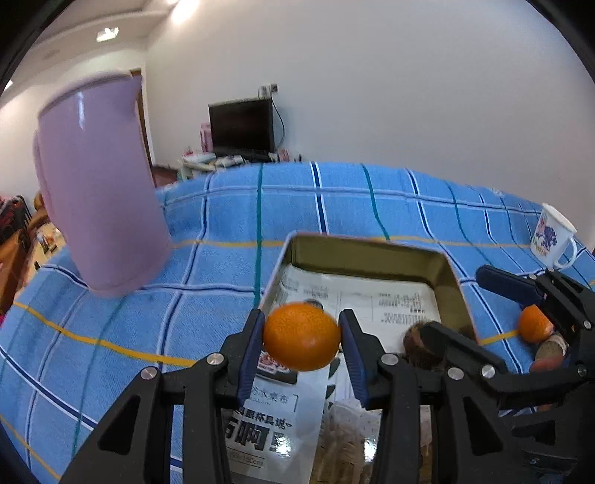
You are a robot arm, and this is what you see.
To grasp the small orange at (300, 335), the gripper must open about 0.037 metres.
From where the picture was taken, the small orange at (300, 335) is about 0.099 metres away.
